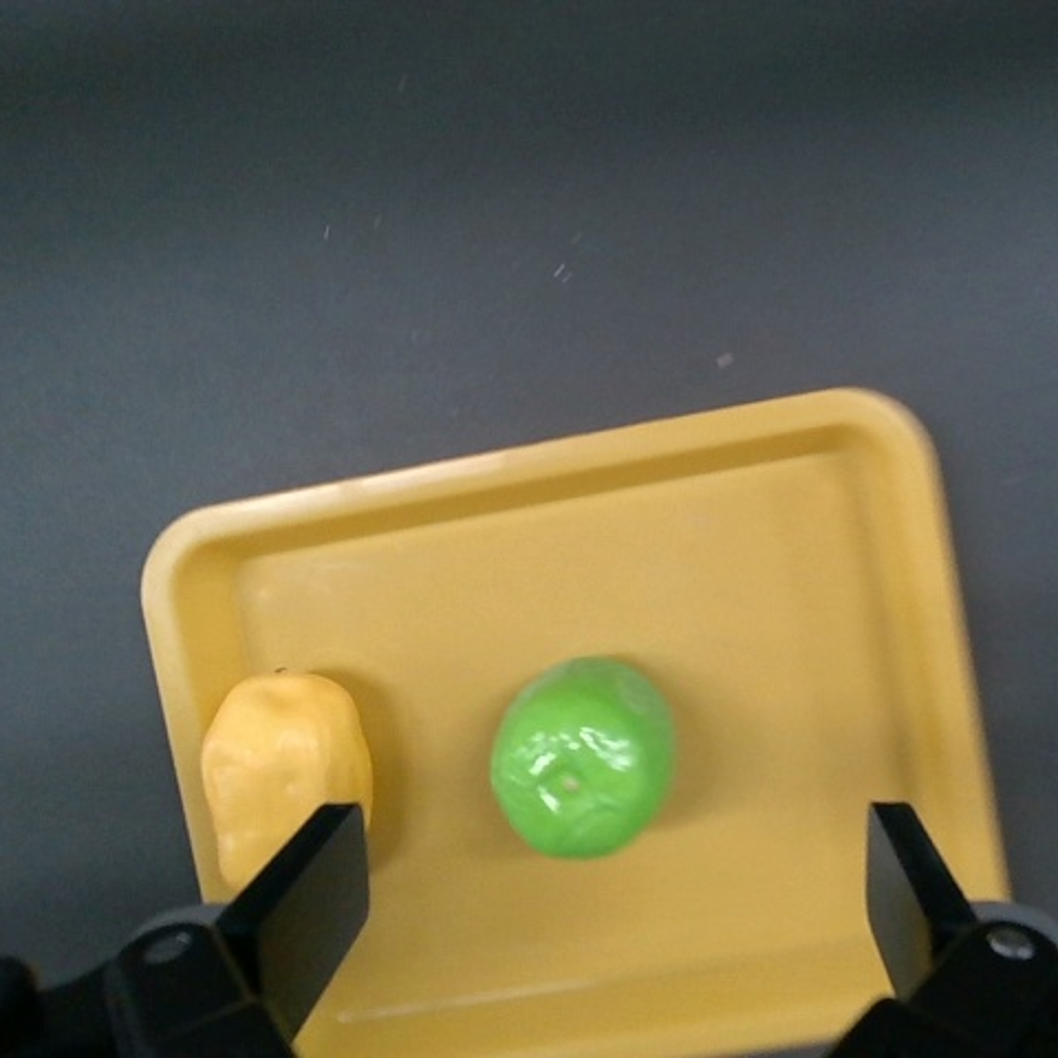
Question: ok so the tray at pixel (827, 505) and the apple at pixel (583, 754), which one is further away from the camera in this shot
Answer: the tray

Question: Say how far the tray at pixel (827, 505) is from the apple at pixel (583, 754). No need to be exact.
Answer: about 15 centimeters

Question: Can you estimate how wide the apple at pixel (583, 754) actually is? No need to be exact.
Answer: about 7 centimeters

